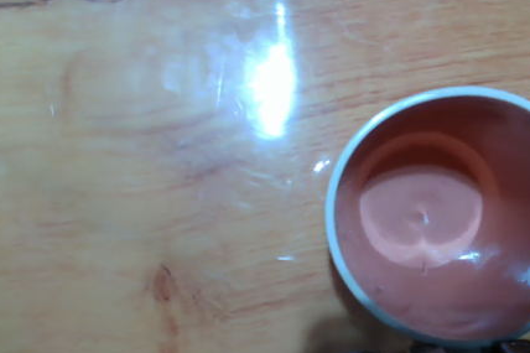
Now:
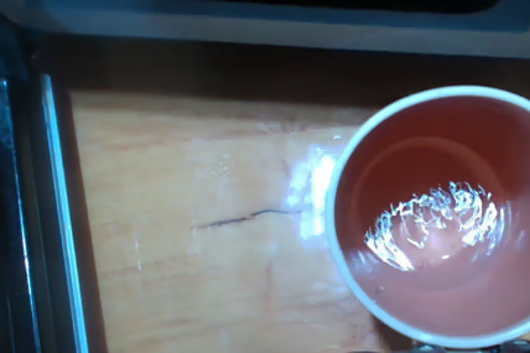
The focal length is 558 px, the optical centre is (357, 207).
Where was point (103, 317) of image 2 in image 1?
out of view
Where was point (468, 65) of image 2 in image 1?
out of view
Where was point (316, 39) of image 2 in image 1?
out of view
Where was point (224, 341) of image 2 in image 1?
[1, 172]
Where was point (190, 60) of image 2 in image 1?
out of view
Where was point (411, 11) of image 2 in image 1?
out of view
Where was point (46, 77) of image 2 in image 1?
out of view
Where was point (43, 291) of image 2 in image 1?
out of view
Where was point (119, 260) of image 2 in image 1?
out of view
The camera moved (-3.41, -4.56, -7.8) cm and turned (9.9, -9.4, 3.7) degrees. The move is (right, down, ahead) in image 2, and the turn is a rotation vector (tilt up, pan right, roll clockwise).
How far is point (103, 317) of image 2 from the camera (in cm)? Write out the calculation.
In image 1: out of view, so can't triangulate
Estimated depth ≈ 36.4 cm
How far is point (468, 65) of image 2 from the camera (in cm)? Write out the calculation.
In image 1: out of view, so can't triangulate
Estimated depth ≈ 37.9 cm
